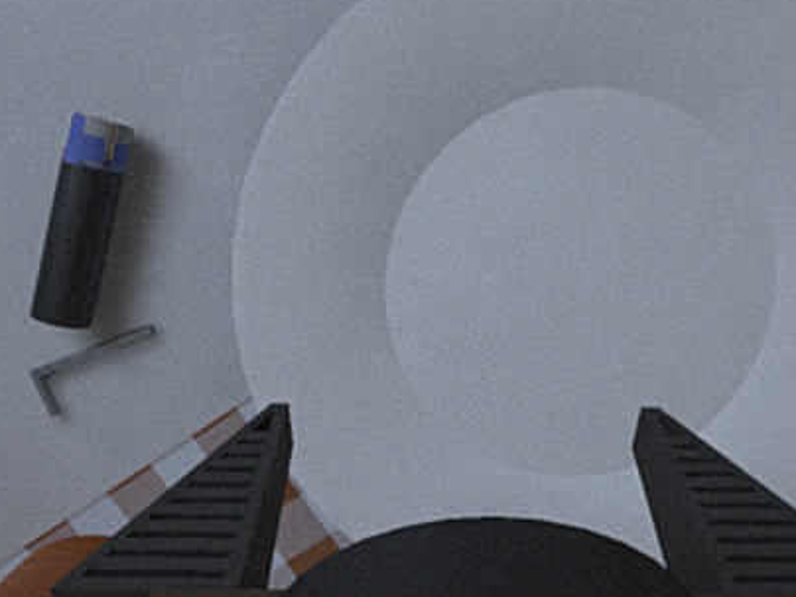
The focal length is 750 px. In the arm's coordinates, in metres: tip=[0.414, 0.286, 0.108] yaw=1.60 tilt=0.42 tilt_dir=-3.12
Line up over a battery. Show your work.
Battery: at (81, 221)
Spot straight below the gripper: (447, 348)
Gap right in the picture ≈ -0.112 m
Gap up in the picture ≈ 0.040 m
Picture right, in the arm's axes = (cos(yaw), sin(yaw)) = (cos(1.60), sin(1.60)) = (-0.029, 1.000)
Picture up, in the arm's axes = (-sin(yaw), cos(yaw)) = (-1.000, -0.029)
Move = gap right × picture right + gap up × picture up = -0.112 × (-0.029, 1.000) + 0.040 × (-1.000, -0.029) = (-0.037, -0.113) m
New position = tip + move = (0.414, 0.286) + (-0.037, -0.113) = (0.377, 0.173) m
Length of the move = √((-0.037)² + (-0.113)²) = 0.119 m
Already lined up (within 0.02 m)? 0.119 ≥ 0.02, so no
